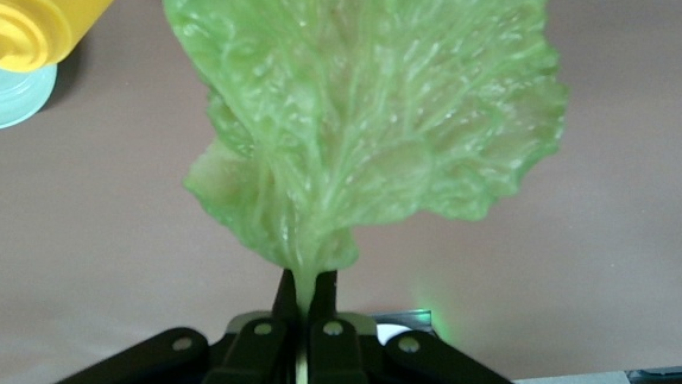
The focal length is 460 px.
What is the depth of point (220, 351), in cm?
11.6
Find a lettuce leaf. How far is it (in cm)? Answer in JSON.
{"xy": [358, 108], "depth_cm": 12.5}
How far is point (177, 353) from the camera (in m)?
0.10
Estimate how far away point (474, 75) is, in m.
0.13
